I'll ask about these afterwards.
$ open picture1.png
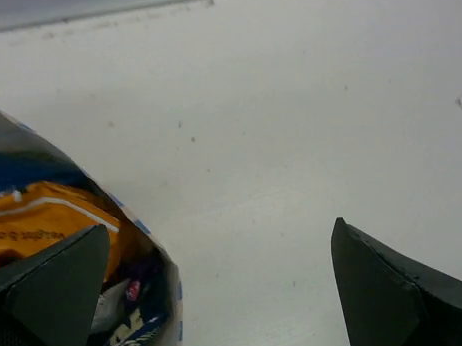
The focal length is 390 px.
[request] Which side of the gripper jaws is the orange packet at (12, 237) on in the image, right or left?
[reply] left
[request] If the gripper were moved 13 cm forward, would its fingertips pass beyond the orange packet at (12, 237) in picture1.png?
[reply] yes
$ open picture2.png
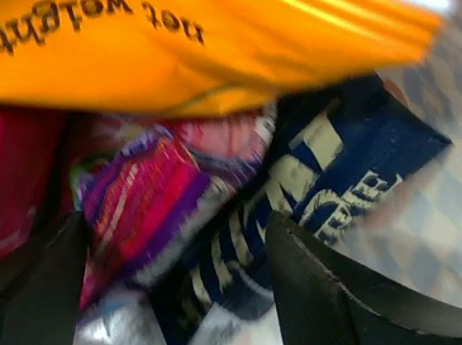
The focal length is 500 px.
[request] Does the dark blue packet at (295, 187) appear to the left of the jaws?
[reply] no
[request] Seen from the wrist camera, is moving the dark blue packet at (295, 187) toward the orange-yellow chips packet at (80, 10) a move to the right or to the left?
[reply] left
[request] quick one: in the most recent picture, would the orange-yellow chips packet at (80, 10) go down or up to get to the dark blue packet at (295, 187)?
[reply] down
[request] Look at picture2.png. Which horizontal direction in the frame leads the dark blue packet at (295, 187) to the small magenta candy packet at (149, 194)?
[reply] left
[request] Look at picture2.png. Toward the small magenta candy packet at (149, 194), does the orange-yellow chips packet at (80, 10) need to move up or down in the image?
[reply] down
